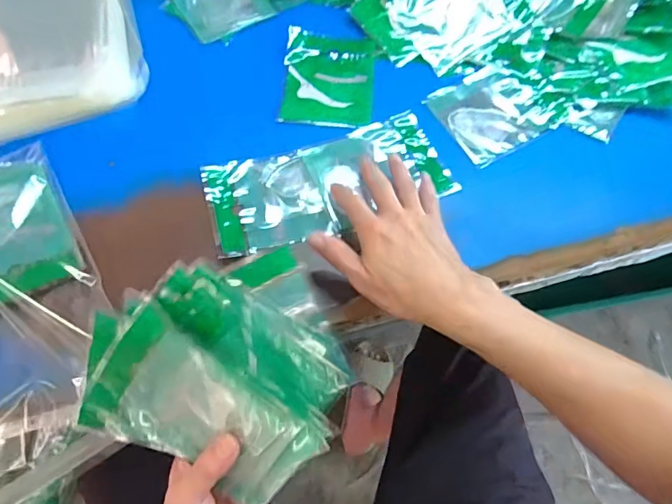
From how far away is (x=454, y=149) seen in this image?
1.607 feet

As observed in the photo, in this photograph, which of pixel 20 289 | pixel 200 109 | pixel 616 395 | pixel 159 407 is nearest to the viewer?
pixel 616 395

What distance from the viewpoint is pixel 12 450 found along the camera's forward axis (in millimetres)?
371

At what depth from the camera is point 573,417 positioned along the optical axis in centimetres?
32.7

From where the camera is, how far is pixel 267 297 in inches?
14.87

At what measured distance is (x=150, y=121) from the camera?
1.619 ft

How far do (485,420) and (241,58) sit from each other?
534 millimetres

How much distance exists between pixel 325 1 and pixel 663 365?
1177 mm

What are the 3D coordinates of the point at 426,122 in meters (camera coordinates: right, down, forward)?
(0.100, -0.144, 0.504)

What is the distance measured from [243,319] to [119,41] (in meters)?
0.372

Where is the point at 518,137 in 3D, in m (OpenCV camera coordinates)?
(0.201, -0.126, 0.501)

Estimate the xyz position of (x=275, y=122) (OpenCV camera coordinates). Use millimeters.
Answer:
(-67, -143, 503)

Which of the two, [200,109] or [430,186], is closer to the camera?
[430,186]

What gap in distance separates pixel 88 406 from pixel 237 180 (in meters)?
0.241

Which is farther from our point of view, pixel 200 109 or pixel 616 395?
pixel 200 109

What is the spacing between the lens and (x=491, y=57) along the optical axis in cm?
54.3

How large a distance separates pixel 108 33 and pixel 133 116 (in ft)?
0.353

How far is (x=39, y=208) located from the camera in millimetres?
431

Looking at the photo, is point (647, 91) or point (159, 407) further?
point (647, 91)

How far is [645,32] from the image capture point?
547 mm

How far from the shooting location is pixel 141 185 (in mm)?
456

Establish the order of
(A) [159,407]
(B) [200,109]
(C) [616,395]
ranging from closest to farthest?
(C) [616,395], (A) [159,407], (B) [200,109]

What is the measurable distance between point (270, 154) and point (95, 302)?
21.9cm
